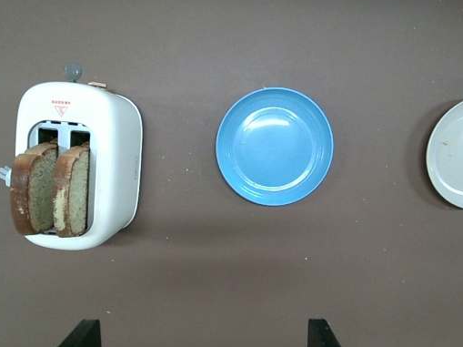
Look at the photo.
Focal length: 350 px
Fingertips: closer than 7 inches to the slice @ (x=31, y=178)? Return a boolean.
False
